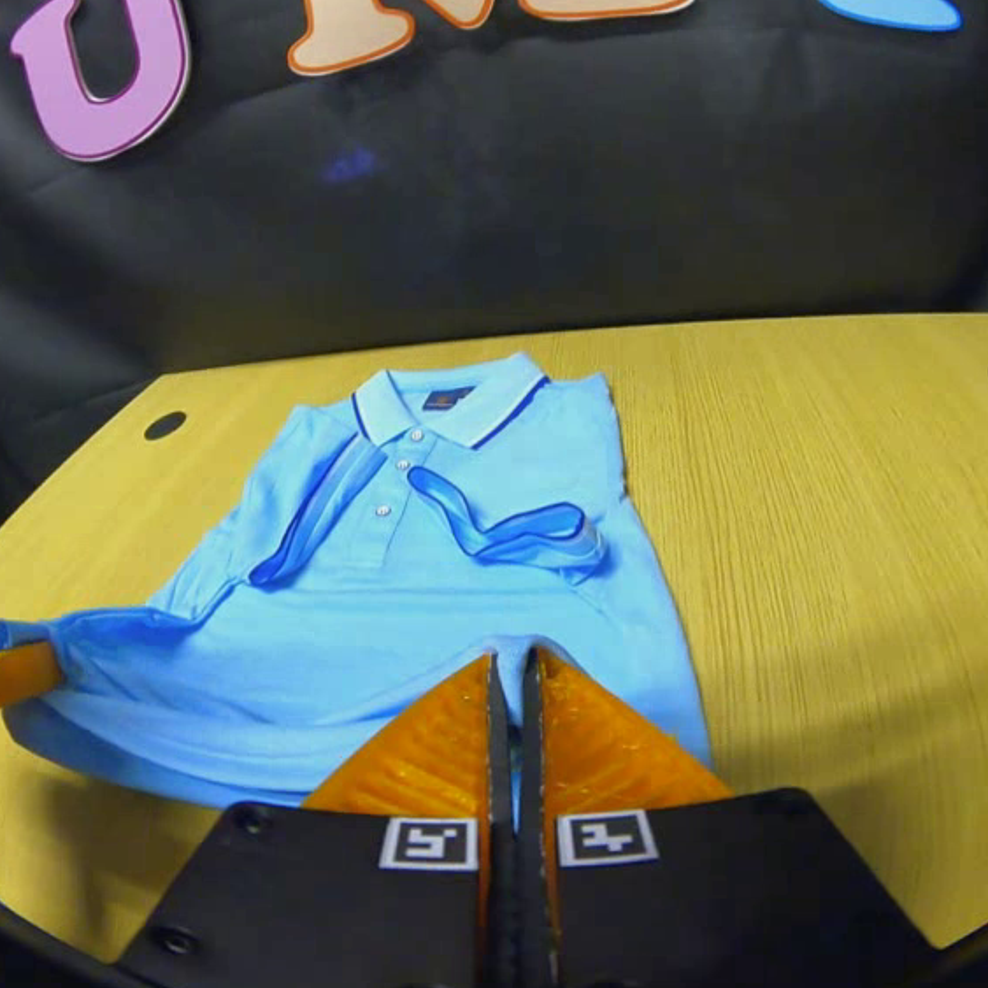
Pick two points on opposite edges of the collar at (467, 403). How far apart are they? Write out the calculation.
Actual size ≈ 15.1 cm
Endpoints: (357, 418), (531, 396)
Size in the image = √((531 − 357)² + (418 − 396)²) = 175 px
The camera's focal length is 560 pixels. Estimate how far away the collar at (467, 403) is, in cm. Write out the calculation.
Depth = focal length × actual size ÷ size in the image = 560 × 15.1 ÷ 175 = 48.3 cm
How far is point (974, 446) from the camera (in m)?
0.295
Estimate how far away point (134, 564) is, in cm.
34.6
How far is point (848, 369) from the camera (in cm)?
40.1
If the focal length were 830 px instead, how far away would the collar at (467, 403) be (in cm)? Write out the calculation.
Depth = focal length × actual size ÷ size in the image = 830 × 15.1 ÷ 175 = 71.6 cm
